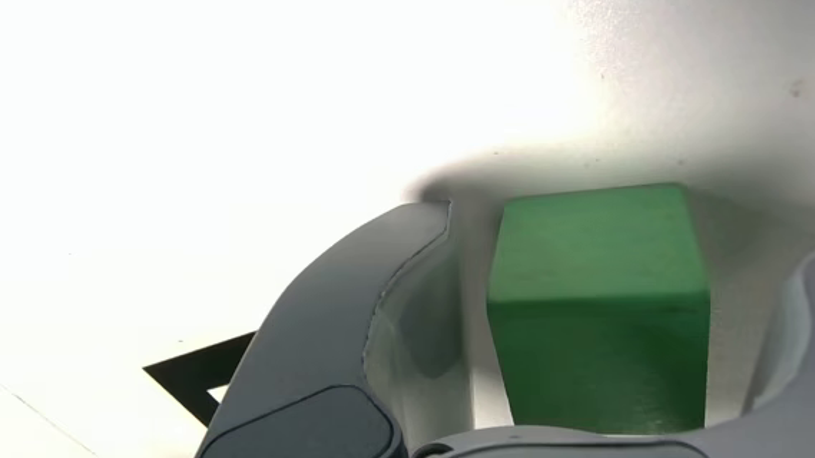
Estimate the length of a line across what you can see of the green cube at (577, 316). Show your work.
True size: about 3.9 cm
Edge pixels: (490, 324), (710, 304)
Size in the image = sqrt((710 - 490)^2 + (324 - 304)^2) = 221 px
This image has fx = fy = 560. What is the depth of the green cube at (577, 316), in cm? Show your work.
Depth = focal length * true size / size in the image = 560 * 3.9 / 221 = 9.9 cm
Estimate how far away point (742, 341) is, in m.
0.149
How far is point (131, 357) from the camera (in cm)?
20.6
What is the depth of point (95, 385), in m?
0.223
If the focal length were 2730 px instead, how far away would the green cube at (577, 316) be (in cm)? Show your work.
Depth = focal length * true size / size in the image = 2730 * 3.9 / 221 = 48.2 cm
